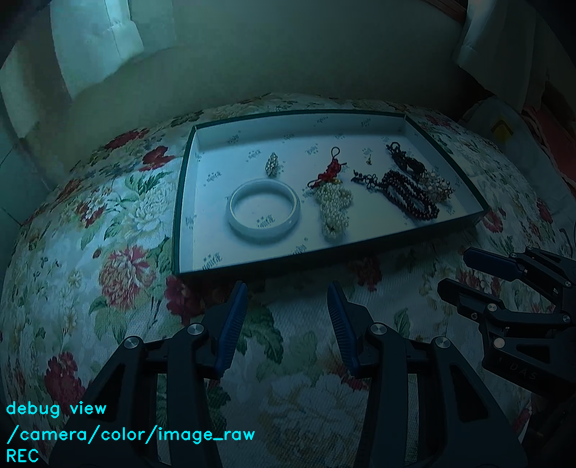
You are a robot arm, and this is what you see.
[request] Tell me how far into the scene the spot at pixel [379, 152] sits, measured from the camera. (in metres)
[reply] 0.276 m
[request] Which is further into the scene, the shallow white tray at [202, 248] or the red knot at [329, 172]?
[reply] the red knot
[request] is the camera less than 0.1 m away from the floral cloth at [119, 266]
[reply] no
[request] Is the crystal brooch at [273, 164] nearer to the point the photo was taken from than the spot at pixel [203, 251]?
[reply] no
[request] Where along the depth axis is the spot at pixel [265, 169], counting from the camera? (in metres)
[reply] 0.237 m
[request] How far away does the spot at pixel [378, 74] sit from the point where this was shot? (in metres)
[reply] 0.454 m
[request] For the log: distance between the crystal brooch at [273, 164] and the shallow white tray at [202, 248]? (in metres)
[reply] 0.118 m
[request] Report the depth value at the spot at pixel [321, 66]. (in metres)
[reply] 0.418 m
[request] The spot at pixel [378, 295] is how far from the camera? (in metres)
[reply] 0.164 m
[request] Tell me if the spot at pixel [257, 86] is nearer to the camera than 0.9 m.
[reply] yes
